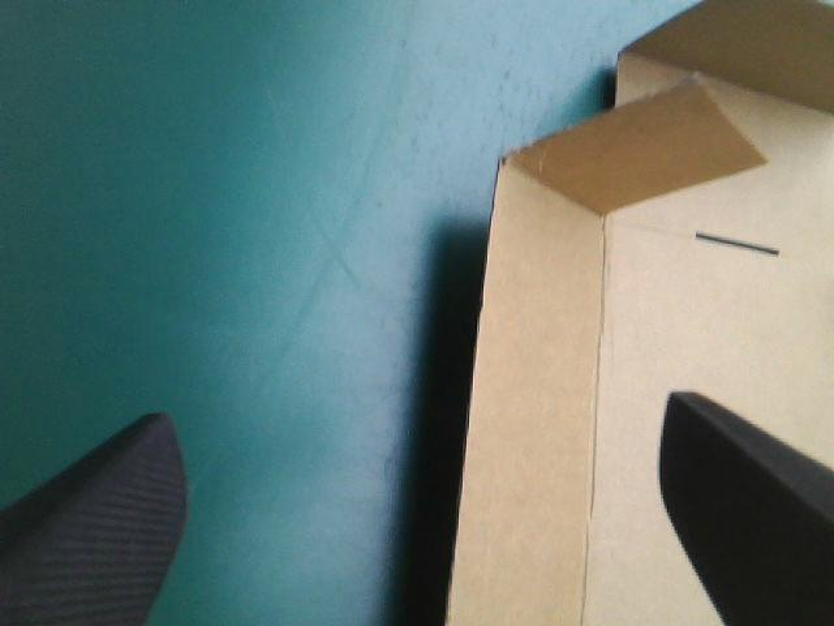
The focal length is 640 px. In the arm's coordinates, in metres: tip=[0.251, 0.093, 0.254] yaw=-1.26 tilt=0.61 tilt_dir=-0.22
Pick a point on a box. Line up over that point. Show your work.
Box: at (661, 254)
Going straight down, the gripper lands at: (282, 412)
Error right in the image: about 0.216 m
Error up in the image: about 0.080 m
Image right, in the arm's axes = (cos(yaw), sin(yaw)) = (cos(-1.26), sin(-1.26)) = (0.306, -0.952)
Image up, in the arm's axes = (-sin(yaw), cos(yaw)) = (0.952, 0.306)
Move = error right * image right + error up * image up = 0.216 * (0.306, -0.952) + 0.080 * (0.952, 0.306) = (0.142, -0.181) m
Goal = tip + move = (0.251, 0.093) + (0.142, -0.181) = (0.393, -0.088) m
Distance to move = sqrt(0.142^2 + (-0.181)^2) = 0.230 m
Lined up before the move (within 0.02 m)? 0.230 >= 0.02, so no
